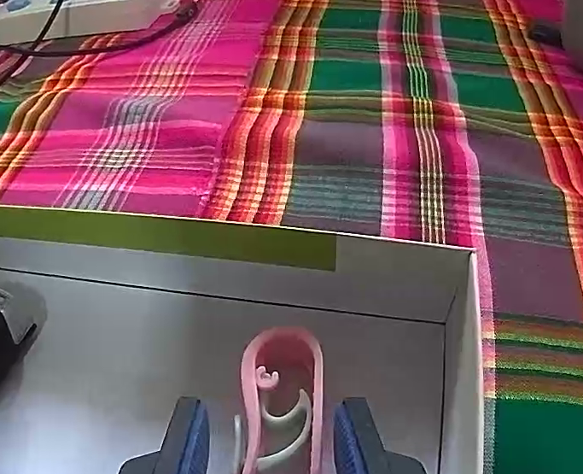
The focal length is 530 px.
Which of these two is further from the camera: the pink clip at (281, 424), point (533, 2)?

point (533, 2)

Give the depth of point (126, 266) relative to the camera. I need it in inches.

7

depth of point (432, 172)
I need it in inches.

8

